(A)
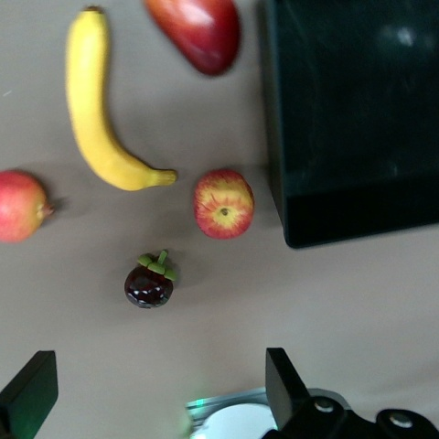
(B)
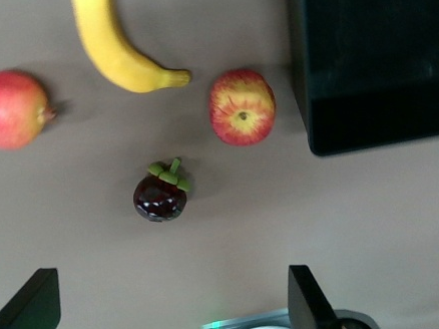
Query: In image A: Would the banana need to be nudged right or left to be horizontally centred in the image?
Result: Right
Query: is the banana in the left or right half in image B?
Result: Left
